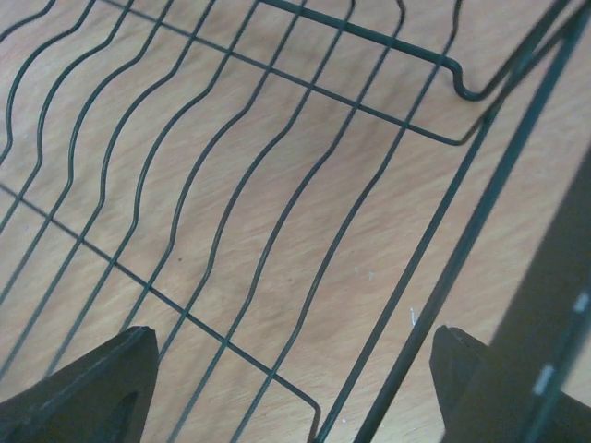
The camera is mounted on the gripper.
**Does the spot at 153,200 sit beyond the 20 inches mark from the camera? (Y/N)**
N

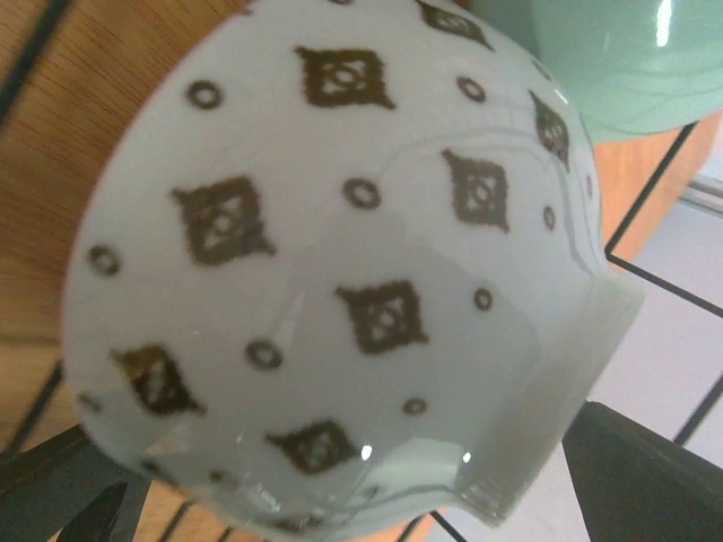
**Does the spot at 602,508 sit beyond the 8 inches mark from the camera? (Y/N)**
N

